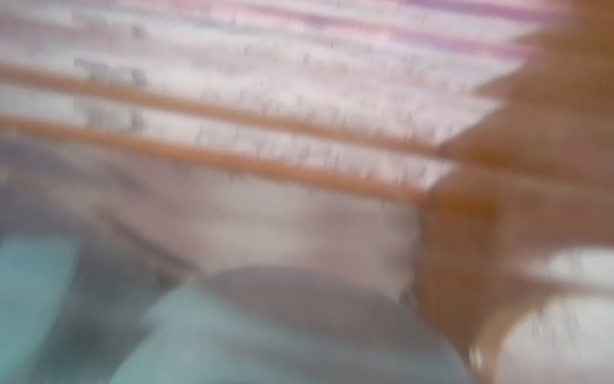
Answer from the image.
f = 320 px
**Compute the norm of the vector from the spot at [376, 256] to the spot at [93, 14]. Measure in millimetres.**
293mm

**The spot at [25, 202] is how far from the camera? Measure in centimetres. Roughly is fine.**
19cm

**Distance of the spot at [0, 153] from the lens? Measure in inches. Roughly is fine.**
8in

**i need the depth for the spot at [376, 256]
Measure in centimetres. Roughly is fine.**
20cm

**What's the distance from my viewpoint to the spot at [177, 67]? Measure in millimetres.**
248mm

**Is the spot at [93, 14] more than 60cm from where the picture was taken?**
No

